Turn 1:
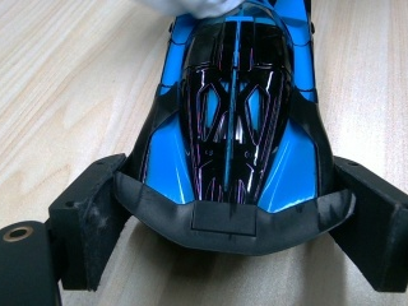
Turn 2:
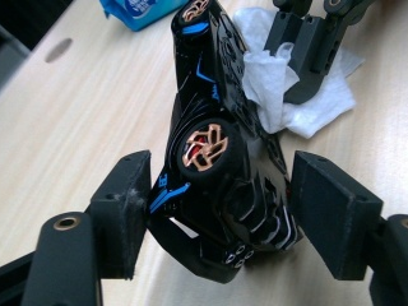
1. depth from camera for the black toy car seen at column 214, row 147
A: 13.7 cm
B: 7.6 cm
B
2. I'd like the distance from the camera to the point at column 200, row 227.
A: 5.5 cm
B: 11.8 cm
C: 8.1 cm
C
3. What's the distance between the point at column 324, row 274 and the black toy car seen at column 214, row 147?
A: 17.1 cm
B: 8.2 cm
B
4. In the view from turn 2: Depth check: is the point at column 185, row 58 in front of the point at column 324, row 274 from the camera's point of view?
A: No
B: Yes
B
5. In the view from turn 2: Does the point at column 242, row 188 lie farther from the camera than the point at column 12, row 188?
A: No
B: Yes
A
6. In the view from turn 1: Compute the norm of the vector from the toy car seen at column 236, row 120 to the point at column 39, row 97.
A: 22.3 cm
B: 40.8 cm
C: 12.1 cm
C
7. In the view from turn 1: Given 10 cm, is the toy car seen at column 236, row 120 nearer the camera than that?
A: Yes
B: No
A
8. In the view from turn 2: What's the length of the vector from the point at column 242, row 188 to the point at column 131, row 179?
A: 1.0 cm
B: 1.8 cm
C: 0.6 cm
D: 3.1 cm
D
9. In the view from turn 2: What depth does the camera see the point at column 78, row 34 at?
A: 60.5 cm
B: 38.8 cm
B
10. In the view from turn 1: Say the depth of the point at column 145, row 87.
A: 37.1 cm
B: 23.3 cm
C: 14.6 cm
C
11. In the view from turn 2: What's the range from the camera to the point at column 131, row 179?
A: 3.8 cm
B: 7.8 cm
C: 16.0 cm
B
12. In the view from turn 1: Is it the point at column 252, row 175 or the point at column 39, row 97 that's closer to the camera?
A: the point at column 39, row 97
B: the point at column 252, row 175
B
